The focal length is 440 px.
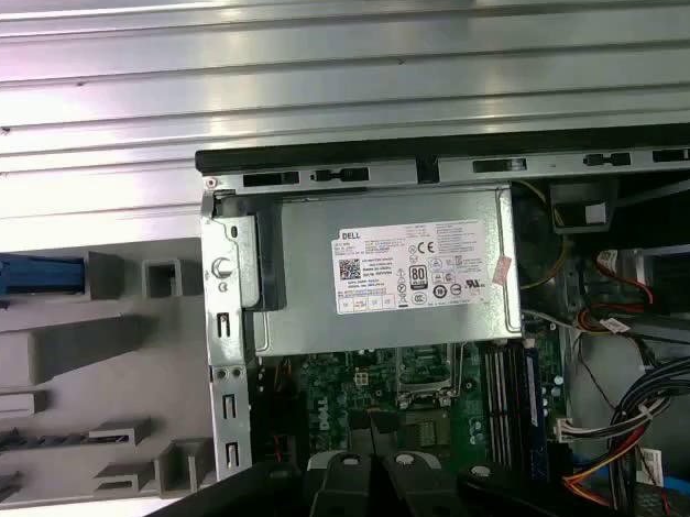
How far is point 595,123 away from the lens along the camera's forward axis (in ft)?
1.30

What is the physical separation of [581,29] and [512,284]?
31.4cm

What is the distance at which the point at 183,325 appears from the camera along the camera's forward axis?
0.37 m

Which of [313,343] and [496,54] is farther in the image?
[496,54]

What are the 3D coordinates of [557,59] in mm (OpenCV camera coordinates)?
(193, -181, 397)

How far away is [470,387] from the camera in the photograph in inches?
14.07

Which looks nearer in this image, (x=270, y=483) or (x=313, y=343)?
(x=270, y=483)

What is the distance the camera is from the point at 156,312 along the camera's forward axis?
0.37 meters

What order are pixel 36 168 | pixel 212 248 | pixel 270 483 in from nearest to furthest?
pixel 270 483 < pixel 212 248 < pixel 36 168

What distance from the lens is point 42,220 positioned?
0.38m

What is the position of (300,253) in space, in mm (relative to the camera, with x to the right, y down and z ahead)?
(-22, -2, 219)

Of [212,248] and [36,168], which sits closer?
[212,248]

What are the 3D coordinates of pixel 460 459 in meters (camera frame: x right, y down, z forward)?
(0.095, 0.165, 0.355)

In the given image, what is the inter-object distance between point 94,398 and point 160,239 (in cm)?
14.4

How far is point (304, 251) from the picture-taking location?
21.9cm

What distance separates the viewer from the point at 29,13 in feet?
1.26

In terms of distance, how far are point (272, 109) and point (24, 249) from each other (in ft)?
0.81

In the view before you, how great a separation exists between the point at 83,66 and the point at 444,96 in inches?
12.67

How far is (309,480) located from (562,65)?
42.5 centimetres

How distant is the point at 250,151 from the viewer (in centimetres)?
20.7

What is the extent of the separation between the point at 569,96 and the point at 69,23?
45.3 centimetres

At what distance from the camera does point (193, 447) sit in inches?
13.81

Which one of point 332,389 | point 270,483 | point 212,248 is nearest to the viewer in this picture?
point 270,483
